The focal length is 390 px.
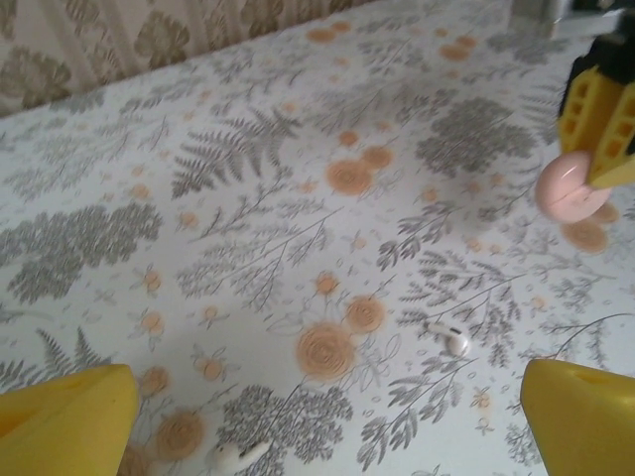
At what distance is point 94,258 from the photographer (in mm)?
308

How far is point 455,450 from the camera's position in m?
0.24

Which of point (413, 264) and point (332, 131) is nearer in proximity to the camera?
point (413, 264)

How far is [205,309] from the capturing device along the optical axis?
28.8cm

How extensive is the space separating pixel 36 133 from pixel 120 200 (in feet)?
0.46

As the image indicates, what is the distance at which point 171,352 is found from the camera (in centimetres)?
26.8

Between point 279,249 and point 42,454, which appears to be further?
point 279,249

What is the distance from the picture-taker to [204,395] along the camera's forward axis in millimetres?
253

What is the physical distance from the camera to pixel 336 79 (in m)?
0.47

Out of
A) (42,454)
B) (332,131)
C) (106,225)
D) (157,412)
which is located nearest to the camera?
(42,454)

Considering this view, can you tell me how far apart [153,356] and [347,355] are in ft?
0.44

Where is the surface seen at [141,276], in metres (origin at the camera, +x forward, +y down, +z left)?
(0.301, 0.029, 0.141)

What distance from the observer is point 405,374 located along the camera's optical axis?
26.8 centimetres

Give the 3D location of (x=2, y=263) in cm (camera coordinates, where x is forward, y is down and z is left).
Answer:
(30.2, 1.9, 25.1)

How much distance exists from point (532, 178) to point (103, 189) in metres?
0.41

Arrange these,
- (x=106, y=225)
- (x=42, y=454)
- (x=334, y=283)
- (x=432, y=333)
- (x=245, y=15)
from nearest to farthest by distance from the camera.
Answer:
(x=42, y=454) < (x=432, y=333) < (x=334, y=283) < (x=106, y=225) < (x=245, y=15)

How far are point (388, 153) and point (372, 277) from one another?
0.15m

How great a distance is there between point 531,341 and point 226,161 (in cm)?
30.7

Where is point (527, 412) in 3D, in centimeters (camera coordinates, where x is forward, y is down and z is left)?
(9.1, 4.1, -4.9)

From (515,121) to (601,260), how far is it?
18.8cm

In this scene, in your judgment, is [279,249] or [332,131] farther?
[332,131]

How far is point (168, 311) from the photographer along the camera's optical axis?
285mm

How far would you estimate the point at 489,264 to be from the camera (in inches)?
12.75
